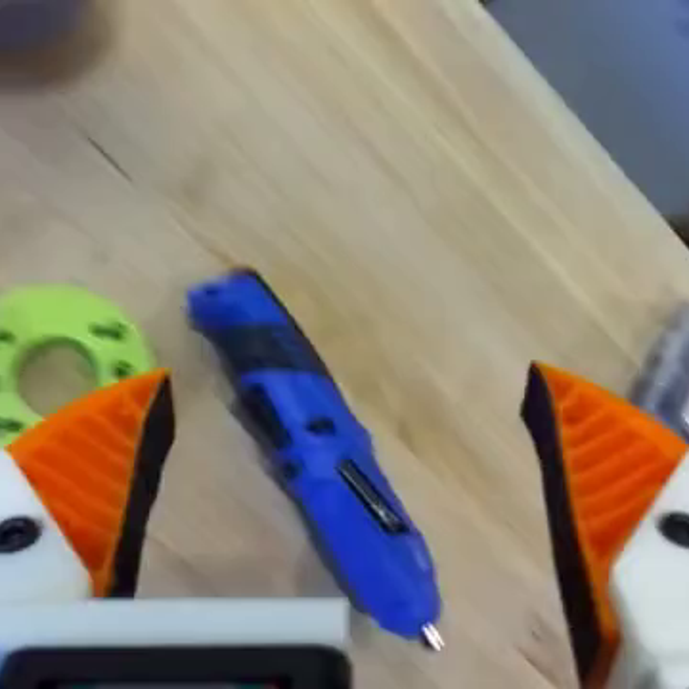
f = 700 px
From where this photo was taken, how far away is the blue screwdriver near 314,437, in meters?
0.343

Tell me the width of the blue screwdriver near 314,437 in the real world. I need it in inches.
1.9

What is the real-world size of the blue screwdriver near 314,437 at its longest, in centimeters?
20.4

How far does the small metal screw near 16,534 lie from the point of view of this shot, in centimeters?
11.9

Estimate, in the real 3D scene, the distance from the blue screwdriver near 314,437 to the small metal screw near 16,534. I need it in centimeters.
22.9

